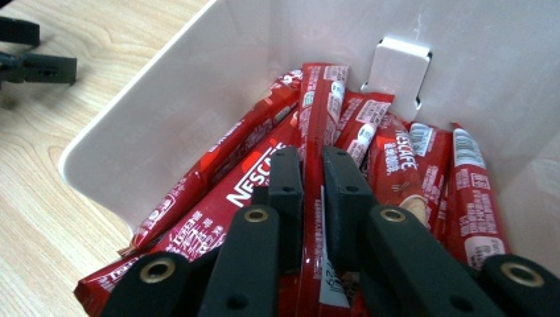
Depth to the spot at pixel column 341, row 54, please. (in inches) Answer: ~6.2 inches
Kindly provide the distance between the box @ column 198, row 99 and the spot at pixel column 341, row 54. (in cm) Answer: ~8.3 centimeters
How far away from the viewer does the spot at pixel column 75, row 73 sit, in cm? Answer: ~26.9 centimeters
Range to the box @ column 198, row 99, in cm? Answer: ~12.3 centimeters
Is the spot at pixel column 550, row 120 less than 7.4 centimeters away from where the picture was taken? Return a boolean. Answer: false
